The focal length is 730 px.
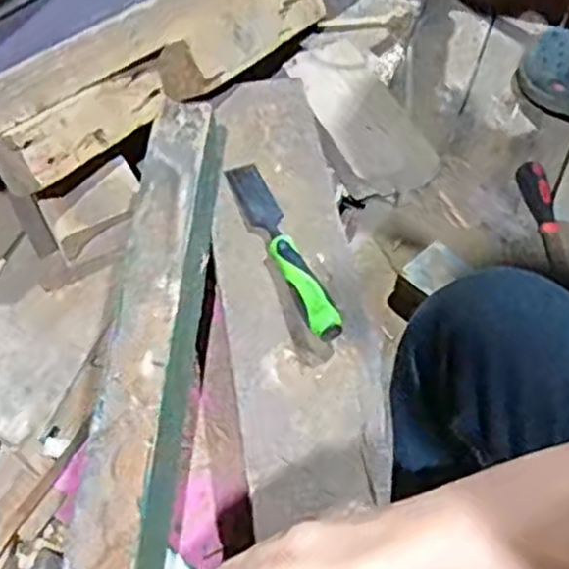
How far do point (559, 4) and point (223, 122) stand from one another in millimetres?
645

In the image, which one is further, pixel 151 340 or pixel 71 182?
pixel 71 182

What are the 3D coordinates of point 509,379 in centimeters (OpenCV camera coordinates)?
(12.0, 5.0, 38.5)

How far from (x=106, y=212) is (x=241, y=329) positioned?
0.701 feet

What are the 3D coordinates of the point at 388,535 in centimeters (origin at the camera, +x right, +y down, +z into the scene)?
(4.9, 11.8, 34.1)

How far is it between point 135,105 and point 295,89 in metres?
0.221

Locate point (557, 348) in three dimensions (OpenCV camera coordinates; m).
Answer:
(0.146, 0.034, 0.386)

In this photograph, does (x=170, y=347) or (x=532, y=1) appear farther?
(x=532, y=1)

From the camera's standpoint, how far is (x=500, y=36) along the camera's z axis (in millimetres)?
1180

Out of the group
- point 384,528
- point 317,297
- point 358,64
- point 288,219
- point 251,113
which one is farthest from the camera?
point 358,64

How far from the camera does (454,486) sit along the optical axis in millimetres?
355

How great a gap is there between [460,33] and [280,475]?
0.833 meters

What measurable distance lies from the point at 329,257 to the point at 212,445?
9.33 inches

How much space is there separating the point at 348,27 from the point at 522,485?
95.7 centimetres

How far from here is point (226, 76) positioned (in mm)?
918

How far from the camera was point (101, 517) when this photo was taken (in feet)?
1.787

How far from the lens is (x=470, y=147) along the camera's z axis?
1.013 metres

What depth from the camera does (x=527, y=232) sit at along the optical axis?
36.31 inches

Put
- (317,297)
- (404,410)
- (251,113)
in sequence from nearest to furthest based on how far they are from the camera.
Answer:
(404,410) → (317,297) → (251,113)

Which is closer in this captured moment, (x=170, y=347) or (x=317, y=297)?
(x=170, y=347)

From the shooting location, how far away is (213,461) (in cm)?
75.0

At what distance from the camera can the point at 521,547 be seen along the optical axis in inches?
12.50

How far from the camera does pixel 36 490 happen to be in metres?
0.728
